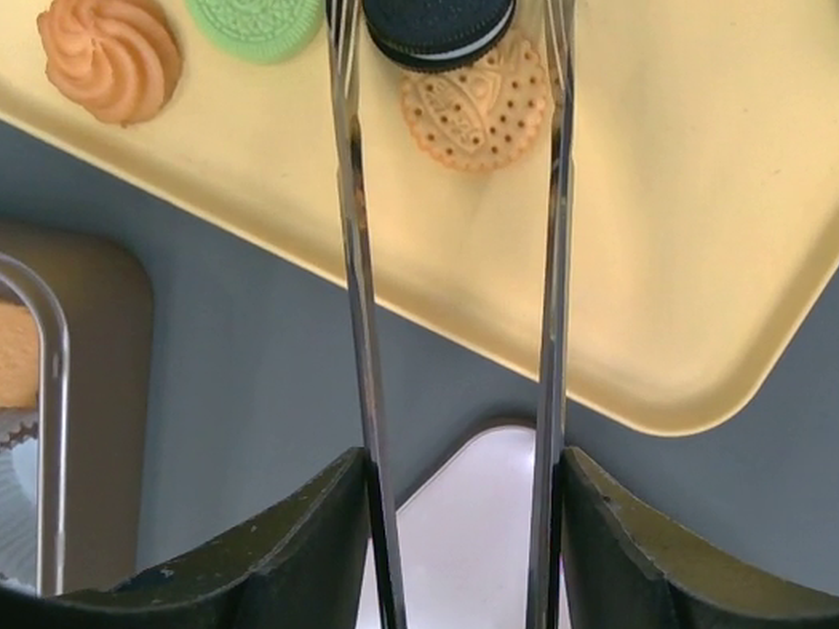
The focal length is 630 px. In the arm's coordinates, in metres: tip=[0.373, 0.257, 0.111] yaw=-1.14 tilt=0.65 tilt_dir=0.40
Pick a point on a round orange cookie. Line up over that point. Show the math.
Round orange cookie: pixel (2, 326)
Spot straight below the gripper: (461, 374)
Gap right in the image: about -0.156 m
Gap up in the image: about 0.021 m
Image right, in the arm's axes = (cos(yaw), sin(yaw)) = (cos(-1.14), sin(-1.14)) = (0.418, -0.909)
Image up, in the arm's axes = (-sin(yaw), cos(yaw)) = (0.909, 0.418)
Move = gap right * image right + gap up * image up = -0.156 * (0.418, -0.909) + 0.021 * (0.909, 0.418) = (-0.046, 0.151) m
New position = tip + move = (0.373, 0.257) + (-0.046, 0.151) = (0.327, 0.408) m
Distance to move = sqrt((-0.046)^2 + 0.151^2) = 0.158 m
Lined up to begin with (within 0.02 m)? 0.158 >= 0.02, so no
